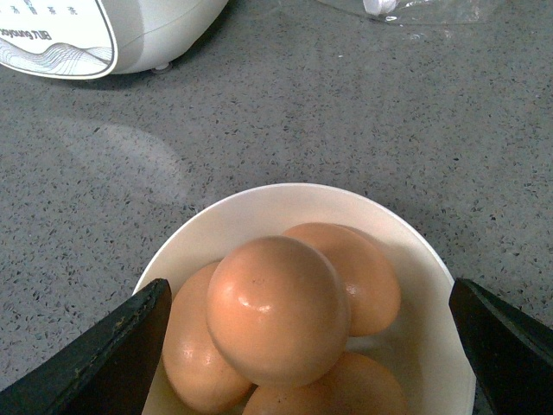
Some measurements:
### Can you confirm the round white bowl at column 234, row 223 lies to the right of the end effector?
no

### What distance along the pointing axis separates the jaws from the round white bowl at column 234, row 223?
5 cm

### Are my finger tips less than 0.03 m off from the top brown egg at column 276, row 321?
yes

